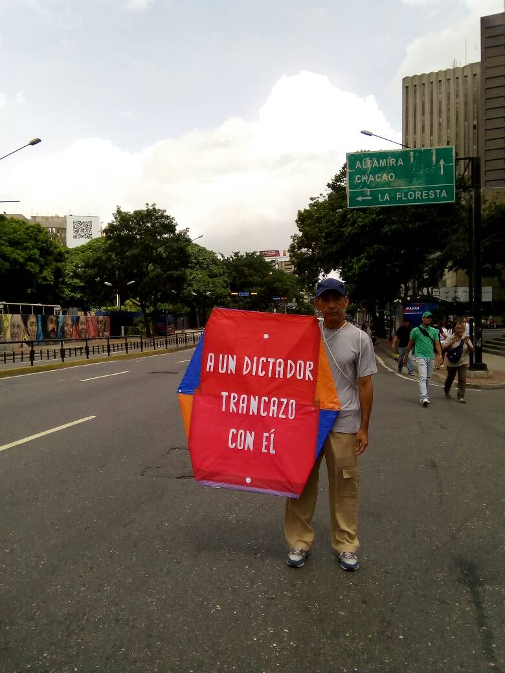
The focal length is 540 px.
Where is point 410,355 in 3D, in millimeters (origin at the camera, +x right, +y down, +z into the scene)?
(5491, 665, 18766)

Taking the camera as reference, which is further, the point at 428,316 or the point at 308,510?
the point at 428,316

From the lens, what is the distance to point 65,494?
196 inches

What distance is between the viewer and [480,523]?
4301mm

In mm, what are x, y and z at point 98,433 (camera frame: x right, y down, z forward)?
(-2221, 1392, 7750)

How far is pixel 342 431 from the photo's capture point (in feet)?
11.6

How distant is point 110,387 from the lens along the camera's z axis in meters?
13.3

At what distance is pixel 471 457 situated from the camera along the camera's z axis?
6.50 meters

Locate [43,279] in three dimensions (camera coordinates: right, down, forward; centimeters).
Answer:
(-2065, -560, 5328)

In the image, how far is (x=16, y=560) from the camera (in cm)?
360

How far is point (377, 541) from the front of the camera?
3.92m

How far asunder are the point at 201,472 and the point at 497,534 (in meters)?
2.29

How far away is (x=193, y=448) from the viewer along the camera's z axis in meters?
3.82

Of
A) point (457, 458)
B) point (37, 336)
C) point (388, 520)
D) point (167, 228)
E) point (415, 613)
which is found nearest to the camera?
point (415, 613)

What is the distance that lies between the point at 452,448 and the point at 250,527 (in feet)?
12.5

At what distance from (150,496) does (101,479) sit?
0.79 metres

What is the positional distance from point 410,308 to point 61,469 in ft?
83.0

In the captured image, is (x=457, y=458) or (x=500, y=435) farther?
(x=500, y=435)

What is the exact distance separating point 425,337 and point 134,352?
20711 mm

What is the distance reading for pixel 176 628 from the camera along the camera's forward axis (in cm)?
281

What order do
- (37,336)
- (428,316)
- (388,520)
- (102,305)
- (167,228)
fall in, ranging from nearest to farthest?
(388,520)
(428,316)
(37,336)
(167,228)
(102,305)

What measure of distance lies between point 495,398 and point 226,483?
31.7 ft

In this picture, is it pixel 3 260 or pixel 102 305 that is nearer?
pixel 3 260
